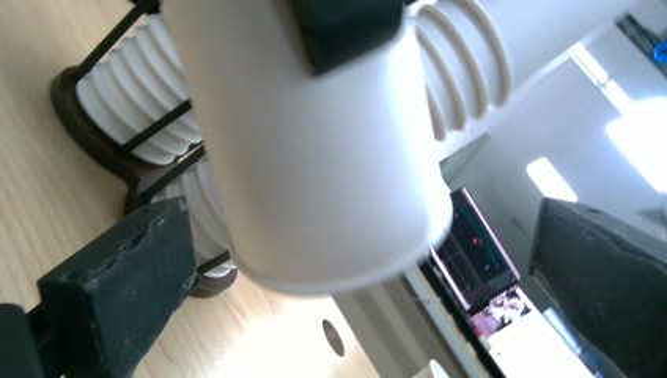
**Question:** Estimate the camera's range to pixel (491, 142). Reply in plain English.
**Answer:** Somewhere near 363.9 centimeters.

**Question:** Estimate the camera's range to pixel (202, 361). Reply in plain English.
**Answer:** Somewhere near 21.3 centimeters.

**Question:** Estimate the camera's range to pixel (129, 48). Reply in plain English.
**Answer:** Somewhere near 23.3 centimeters.

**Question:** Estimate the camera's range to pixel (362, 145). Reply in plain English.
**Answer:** Somewhere near 8.3 centimeters.

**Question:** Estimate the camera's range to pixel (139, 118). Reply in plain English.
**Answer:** Somewhere near 23.7 centimeters.

